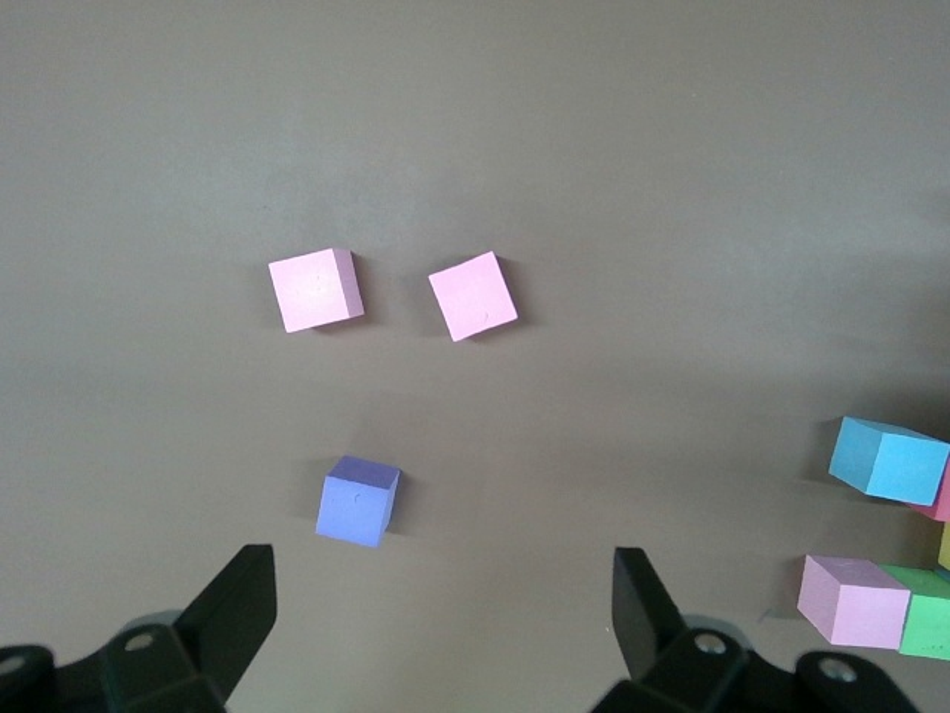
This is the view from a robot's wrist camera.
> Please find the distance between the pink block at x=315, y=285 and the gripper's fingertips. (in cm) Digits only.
39.0
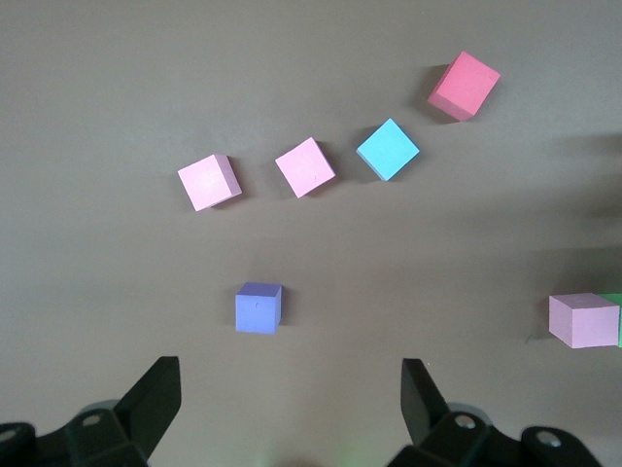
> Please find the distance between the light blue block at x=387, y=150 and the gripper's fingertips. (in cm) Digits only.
40.2
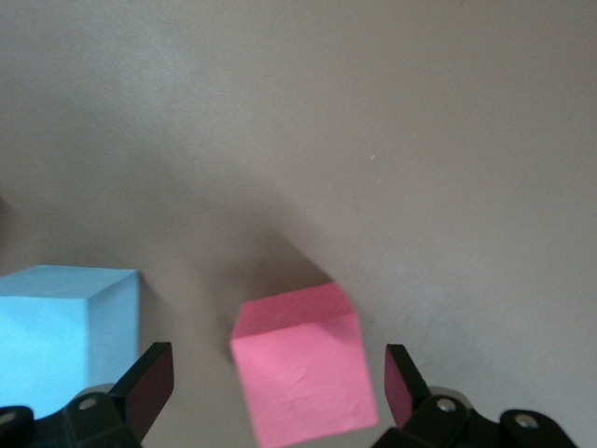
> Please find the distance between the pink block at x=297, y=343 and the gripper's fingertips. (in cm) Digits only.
1.3
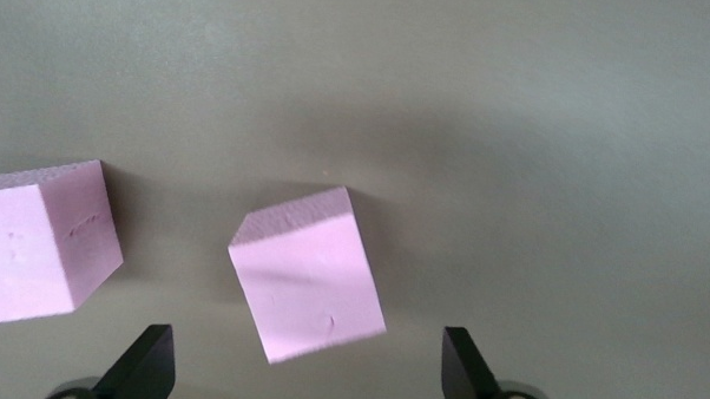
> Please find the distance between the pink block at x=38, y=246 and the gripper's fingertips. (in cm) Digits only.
13.5
